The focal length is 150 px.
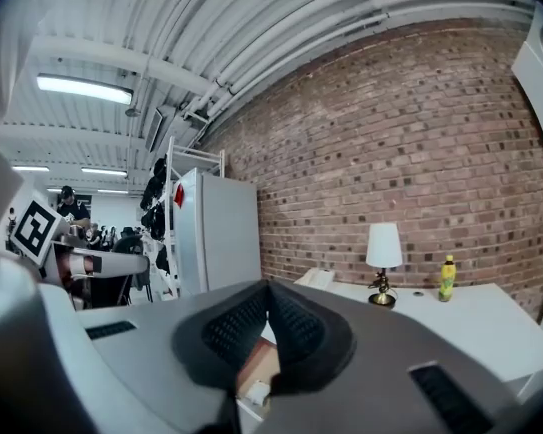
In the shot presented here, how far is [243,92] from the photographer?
1246mm

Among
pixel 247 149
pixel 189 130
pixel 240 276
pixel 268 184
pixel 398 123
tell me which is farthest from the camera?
pixel 189 130

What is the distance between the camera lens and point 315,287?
2.692ft

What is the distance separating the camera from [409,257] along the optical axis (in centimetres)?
64.7

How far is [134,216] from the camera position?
4.096 m

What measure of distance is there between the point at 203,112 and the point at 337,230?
82.40 inches

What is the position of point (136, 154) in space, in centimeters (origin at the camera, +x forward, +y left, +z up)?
(268.5, 321.3, 142.9)

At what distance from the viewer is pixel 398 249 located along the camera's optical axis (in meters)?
0.512

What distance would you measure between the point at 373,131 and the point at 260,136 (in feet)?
3.222

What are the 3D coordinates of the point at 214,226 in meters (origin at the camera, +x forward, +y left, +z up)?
(0.963, 0.377, -0.066)

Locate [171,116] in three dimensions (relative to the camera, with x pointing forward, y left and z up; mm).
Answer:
(1579, 1375, 1351)

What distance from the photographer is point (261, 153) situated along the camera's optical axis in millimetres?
1325

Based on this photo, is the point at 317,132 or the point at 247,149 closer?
the point at 317,132

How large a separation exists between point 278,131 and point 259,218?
0.796 metres

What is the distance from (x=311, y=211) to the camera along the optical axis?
103.3 centimetres

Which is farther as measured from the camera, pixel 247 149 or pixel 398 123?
pixel 247 149

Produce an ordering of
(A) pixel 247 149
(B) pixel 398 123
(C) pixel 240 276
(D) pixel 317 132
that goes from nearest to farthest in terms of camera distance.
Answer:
(B) pixel 398 123 → (D) pixel 317 132 → (C) pixel 240 276 → (A) pixel 247 149

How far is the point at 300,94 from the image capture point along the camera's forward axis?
3.414 feet

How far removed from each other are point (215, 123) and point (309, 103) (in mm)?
1504

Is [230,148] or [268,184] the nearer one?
[268,184]

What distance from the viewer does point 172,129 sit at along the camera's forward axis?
175.3 centimetres

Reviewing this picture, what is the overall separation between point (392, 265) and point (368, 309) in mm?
636

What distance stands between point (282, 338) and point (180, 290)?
4.752 feet
